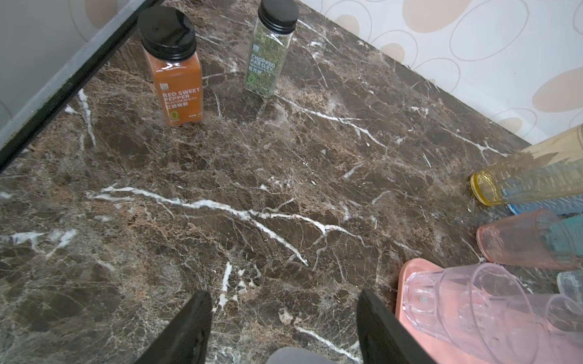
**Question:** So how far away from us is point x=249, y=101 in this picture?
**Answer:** approximately 30.4 cm

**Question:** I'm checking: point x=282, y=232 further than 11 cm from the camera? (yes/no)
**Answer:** yes

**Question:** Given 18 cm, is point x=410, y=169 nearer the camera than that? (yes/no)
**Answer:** no

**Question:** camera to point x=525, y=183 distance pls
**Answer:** approximately 33.8 cm

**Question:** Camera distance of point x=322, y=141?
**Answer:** approximately 32.5 cm

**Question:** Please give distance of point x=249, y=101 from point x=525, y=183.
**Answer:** approximately 41.9 cm

